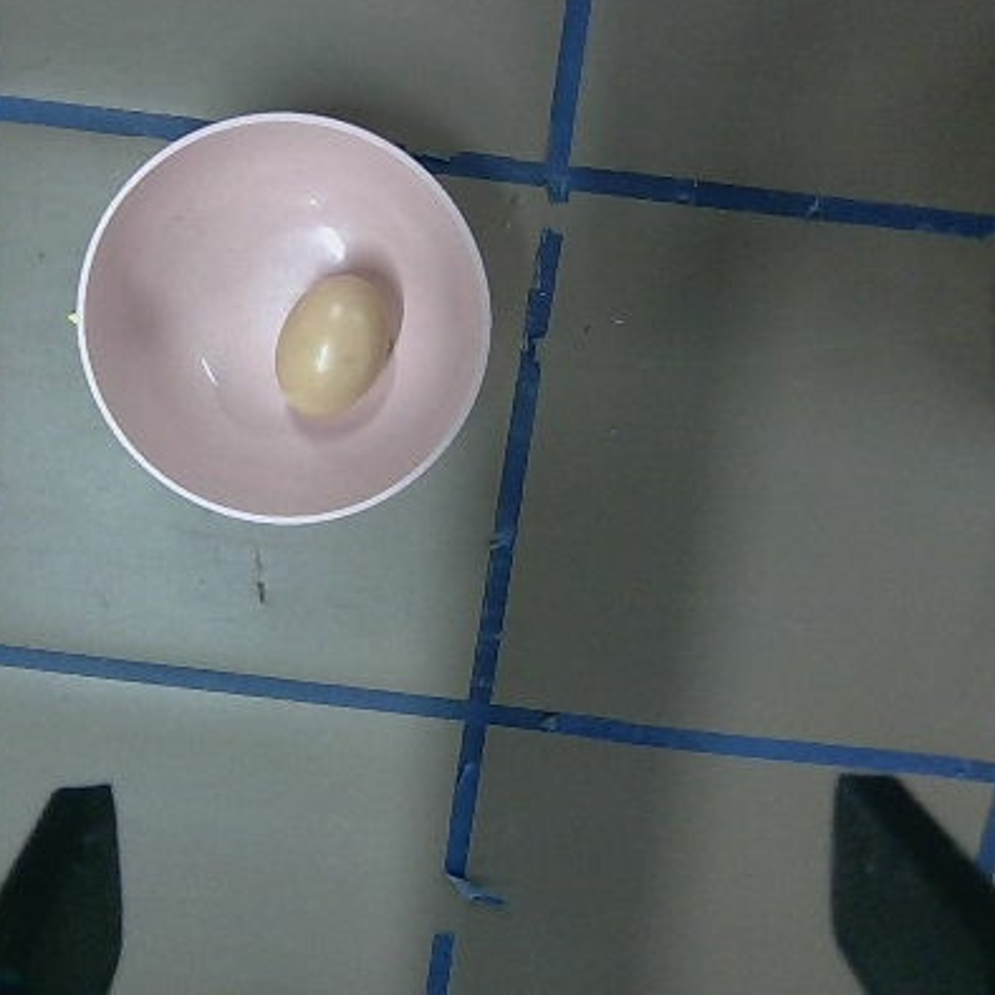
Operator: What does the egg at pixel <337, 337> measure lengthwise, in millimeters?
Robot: 60
